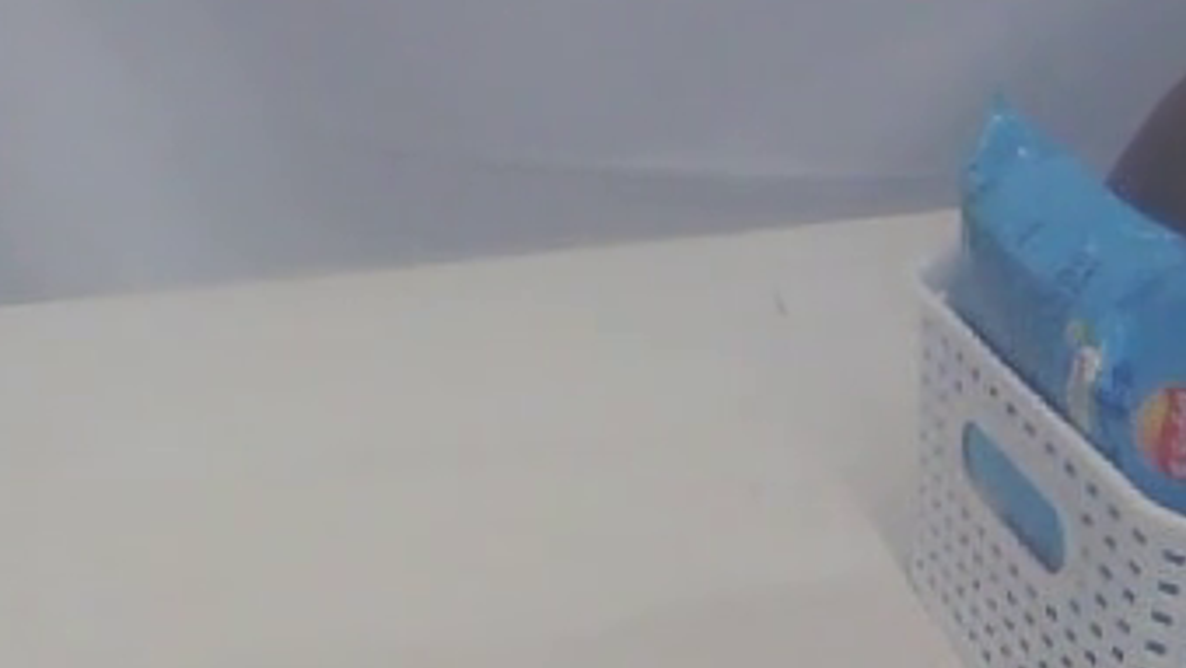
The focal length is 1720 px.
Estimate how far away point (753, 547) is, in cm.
49.2
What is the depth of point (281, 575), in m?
0.49
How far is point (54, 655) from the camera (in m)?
0.46
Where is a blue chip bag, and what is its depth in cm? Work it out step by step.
Position in the image: (1170, 358)
Edges: (1070, 422), (1184, 242)
Size in the image = √((1184 - 1070)² + (422 - 242)²) = 213 px
True size ≈ 3.9 cm
Distance = focal length × true size / size in the image = 1720 × 3.9 / 213 = 31.5 cm
